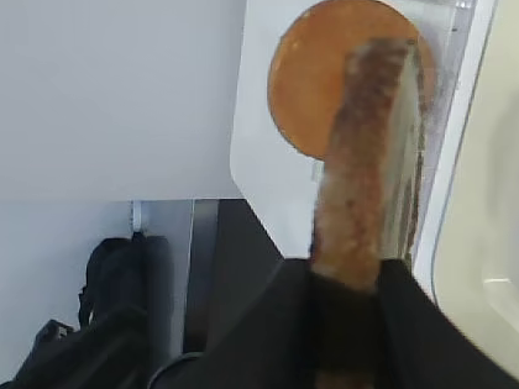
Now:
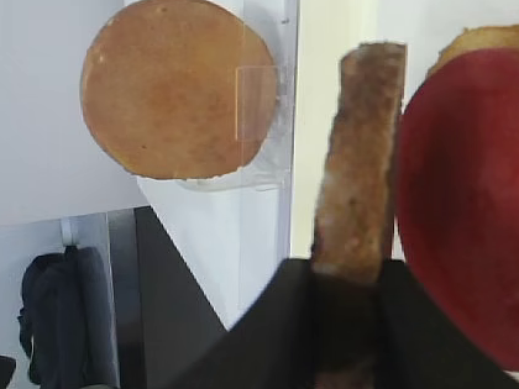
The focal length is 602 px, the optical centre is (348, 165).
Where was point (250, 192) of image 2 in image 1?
hidden
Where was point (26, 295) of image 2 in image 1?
[90, 274]
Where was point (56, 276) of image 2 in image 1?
[122, 259]
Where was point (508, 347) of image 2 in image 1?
out of view
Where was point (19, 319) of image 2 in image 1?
[80, 296]
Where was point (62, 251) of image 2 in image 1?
[129, 237]
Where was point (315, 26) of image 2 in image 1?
[505, 34]
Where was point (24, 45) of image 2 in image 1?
[151, 35]
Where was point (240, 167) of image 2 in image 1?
hidden
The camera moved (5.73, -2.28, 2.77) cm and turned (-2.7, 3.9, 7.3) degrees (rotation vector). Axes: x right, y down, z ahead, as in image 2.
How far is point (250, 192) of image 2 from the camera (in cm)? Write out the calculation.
In image 1: hidden, so can't triangulate
Depth by eye ≈ 39.2 cm
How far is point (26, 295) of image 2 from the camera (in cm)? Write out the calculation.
In image 1: (90, 274)
Lens distortion: small
Without the rotation = (90, 274) rotated by (2.7, -3.9, -7.3) degrees = (57, 283)
Disparity in x = 57 - 26 = 31 px
Pixels from centre = 57 - 348 = -291 px
Depth = (focal length × move right - pixels from centre × move ahead) / disparity = (602 × 5.73 - (-291) × 2.77) / 31 = (3449.46 - (-806.07)) / 31 = 4255.53 / 31 = 137.3 cm
